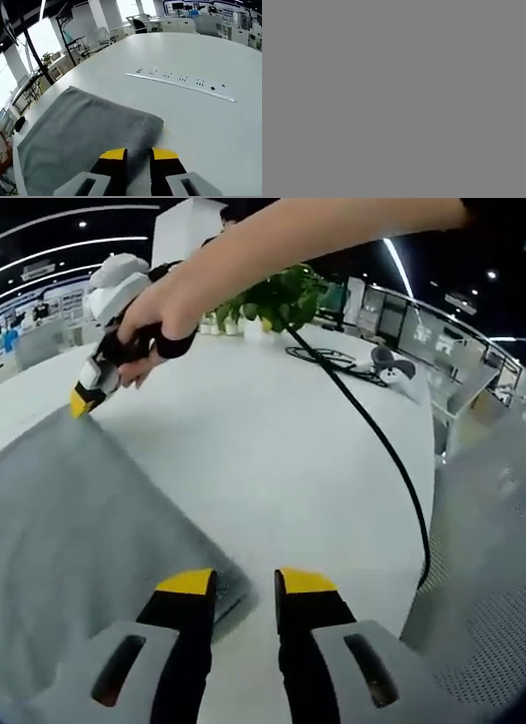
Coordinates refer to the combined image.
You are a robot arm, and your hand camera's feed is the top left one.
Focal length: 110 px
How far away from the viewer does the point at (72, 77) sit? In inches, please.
17.5 inches

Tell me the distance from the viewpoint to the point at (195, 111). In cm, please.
15.8 centimetres

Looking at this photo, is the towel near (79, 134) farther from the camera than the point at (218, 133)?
Yes

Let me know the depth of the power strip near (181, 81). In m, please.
0.223 metres

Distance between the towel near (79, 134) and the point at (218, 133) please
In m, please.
0.245 metres

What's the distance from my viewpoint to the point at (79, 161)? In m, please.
0.144 metres

